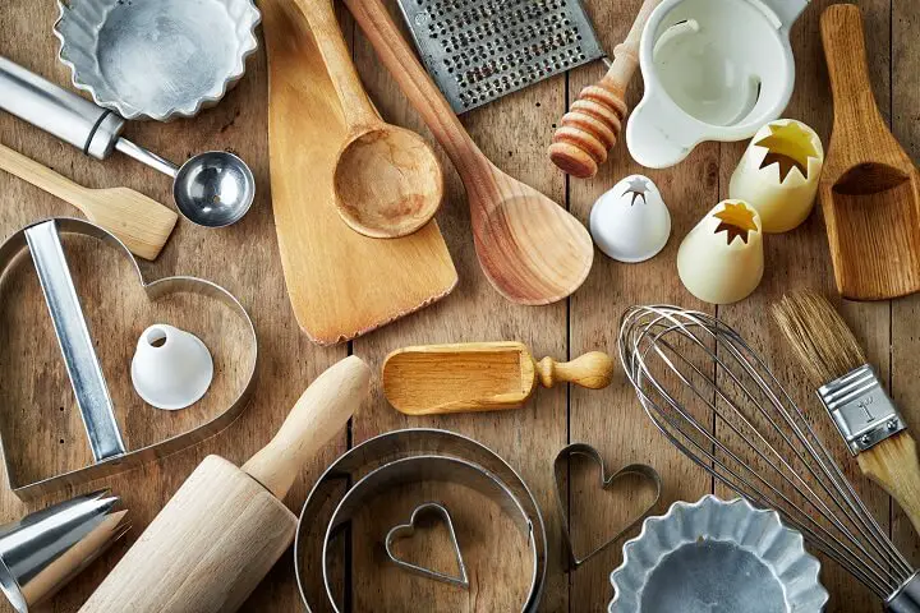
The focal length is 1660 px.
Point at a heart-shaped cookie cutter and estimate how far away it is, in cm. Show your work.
Position in the image: (605, 485)
Opposite edges: (566, 568), (630, 464)
Apparent span = √((630 − 566)² + (568 − 464)²) = 122 px
Physical span ≈ 5.8 cm
Distance = focal length × physical span ÷ apparent span = 1660 × 5.8 ÷ 122 = 78.9 cm
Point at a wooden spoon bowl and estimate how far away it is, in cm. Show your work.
Position in the image: (387, 181)
Opposite edges: (381, 124), (392, 238)
Apparent span = √((392 − 381)² + (238 − 124)²) = 115 px
Physical span ≈ 5.5 cm
Distance = focal length × physical span ÷ apparent span = 1660 × 5.5 ÷ 115 = 79.4 cm
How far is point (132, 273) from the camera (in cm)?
80.8
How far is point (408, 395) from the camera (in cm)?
78.8
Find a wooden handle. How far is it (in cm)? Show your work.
Position in the image: (311, 424)
Opposite edges: (261, 483), (363, 362)
Apparent span = √((363 − 261)² + (483 − 362)²) = 158 px
Physical span ≈ 7.1 cm
Distance = focal length × physical span ÷ apparent span = 1660 × 7.1 ÷ 158 = 74.6 cm
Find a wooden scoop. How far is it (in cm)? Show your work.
Position in the image: (481, 376)
Opposite edges: (383, 381), (611, 368)
Apparent span = √((611 − 383)² + (381 − 368)²) = 228 px
Physical span ≈ 10.8 cm
Distance = focal length × physical span ÷ apparent span = 1660 × 10.8 ÷ 228 = 78.6 cm
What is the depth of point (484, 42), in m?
0.82
